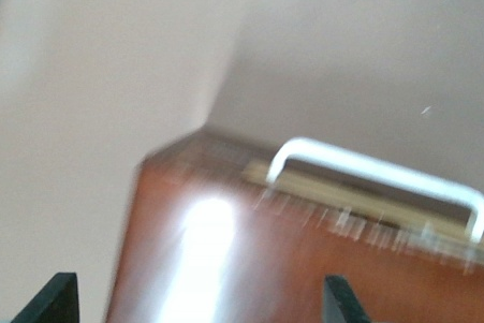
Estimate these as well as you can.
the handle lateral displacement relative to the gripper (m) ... right: 0.07
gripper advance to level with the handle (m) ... 0.17
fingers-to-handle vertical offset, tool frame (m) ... up: 0.04
